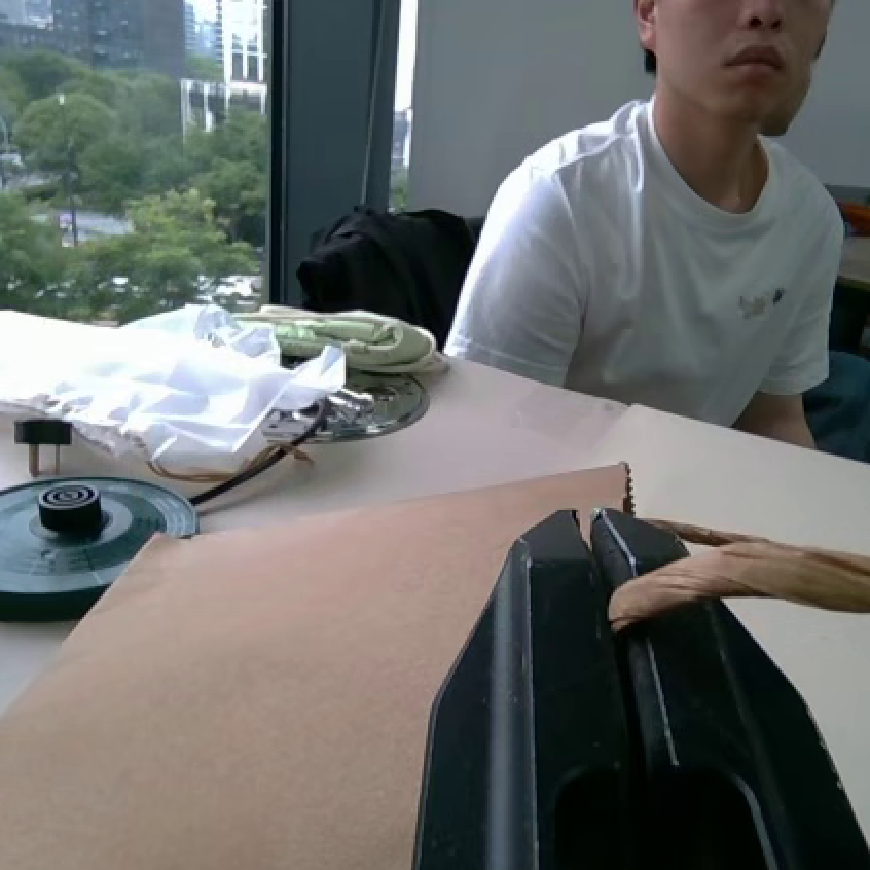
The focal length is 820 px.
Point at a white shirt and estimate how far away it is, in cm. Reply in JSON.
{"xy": [615, 286], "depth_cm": 82.8}
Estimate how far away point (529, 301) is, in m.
0.859
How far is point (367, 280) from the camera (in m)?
0.909
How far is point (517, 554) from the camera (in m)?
0.077
